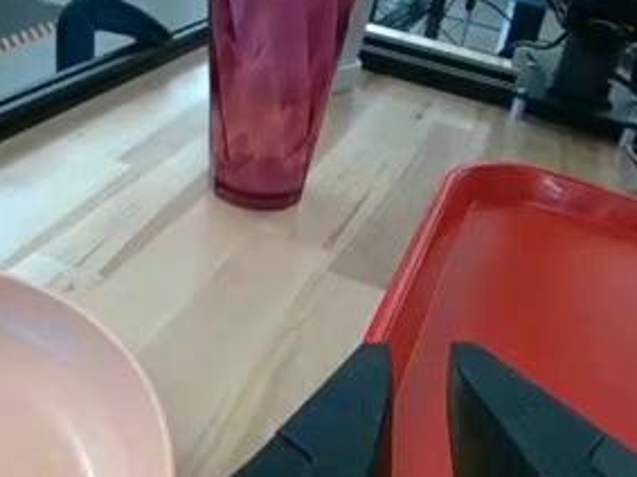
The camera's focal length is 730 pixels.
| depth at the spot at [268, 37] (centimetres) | 41.3 |
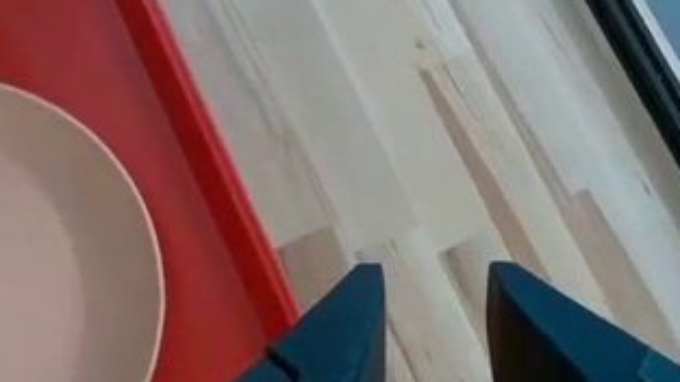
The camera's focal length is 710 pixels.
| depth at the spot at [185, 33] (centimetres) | 45.1 |
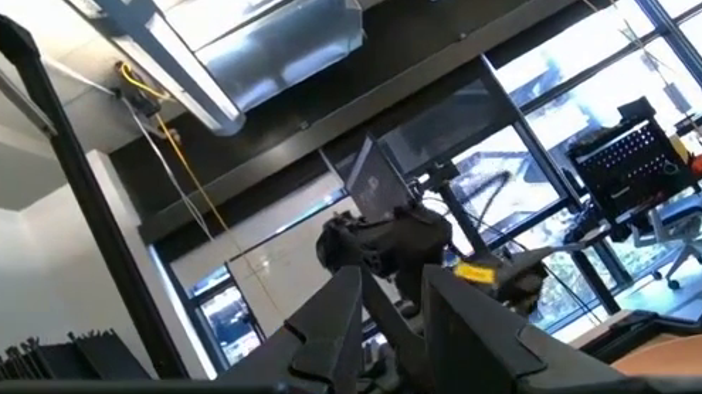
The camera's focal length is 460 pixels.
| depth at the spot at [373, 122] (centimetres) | 362.2 |
